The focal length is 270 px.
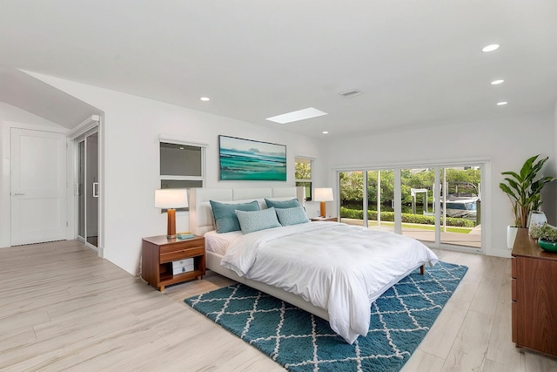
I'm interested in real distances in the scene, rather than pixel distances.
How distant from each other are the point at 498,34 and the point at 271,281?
2.96m

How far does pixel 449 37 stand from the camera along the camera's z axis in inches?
89.4

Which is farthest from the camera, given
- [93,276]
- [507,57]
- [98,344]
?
[93,276]

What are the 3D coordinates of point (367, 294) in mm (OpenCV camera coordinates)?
(766, 926, 2344)

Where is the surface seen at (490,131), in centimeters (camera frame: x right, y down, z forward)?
(385, -98, 496)

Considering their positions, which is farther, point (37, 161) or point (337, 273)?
point (37, 161)

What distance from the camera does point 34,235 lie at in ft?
16.0

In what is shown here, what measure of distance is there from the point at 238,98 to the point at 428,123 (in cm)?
373

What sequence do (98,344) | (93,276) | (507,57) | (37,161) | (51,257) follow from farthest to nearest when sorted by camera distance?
(37,161)
(51,257)
(93,276)
(507,57)
(98,344)

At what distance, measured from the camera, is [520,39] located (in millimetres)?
2307

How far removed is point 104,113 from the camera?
3.58m

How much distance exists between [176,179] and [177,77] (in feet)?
5.65

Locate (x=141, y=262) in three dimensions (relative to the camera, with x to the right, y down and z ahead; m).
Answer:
(-1.84, 1.03, 3.67)

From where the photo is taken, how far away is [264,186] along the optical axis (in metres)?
5.66

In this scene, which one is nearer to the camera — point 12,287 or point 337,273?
point 337,273

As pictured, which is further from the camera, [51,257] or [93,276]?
[51,257]

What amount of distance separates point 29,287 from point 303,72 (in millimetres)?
3864

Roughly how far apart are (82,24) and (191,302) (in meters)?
2.69

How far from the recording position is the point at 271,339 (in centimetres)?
225

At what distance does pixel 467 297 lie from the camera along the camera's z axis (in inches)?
123

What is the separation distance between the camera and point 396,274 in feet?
9.46

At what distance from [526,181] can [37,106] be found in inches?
303

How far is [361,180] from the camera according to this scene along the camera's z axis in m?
6.82
